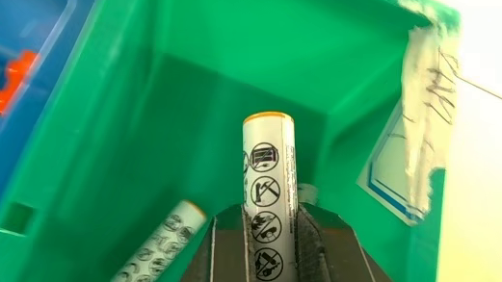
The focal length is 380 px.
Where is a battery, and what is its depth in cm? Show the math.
Location: (272, 207)
Edges: (243, 207), (297, 207)
Apparent size = 297 - 243 = 54 px
Physical size ≈ 1.3 cm
Distance from the camera = focal length * physical size / apparent size = 380 * 1.3 / 54 = 9.1 cm
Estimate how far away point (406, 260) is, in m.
0.12
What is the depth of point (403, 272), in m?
0.12
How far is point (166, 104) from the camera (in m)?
0.20
